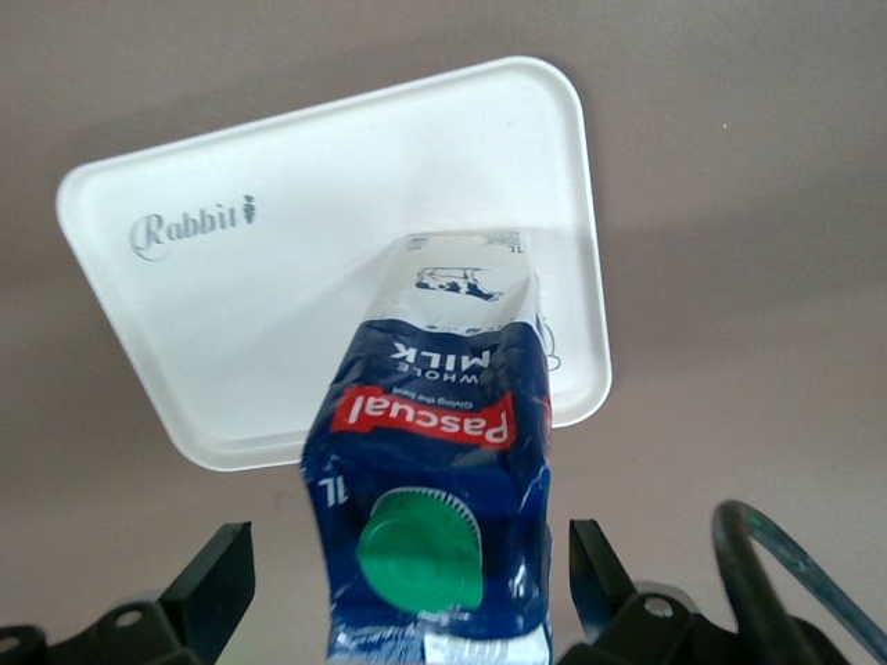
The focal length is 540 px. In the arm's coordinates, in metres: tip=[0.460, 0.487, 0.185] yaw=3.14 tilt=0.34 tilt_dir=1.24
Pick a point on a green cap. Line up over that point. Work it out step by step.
Green cap: pixel (420, 539)
Spot straight below the gripper: (411, 529)
Offset right in the image ≈ 0.007 m
Offset up in the image ≈ 0.021 m
Image right, in the arm's axes = (cos(yaw), sin(yaw)) = (cos(3.14), sin(3.14)) = (-1.000, 0.002)
Image up, in the arm's axes = (-sin(yaw), cos(yaw)) = (-0.002, -1.000)
Move = offset right × image right + offset up × image up = 0.007 × (-1.000, 0.002) + 0.021 × (-0.002, -1.000) = (-0.007, -0.021) m
Goal = tip + move = (0.460, 0.487) + (-0.007, -0.021) = (0.453, 0.466) m
Distance to move = √((-0.007)² + (-0.021)²) = 0.022 m
Lined up to begin with (within 0.02 m)? 0.022 ≥ 0.02, so no
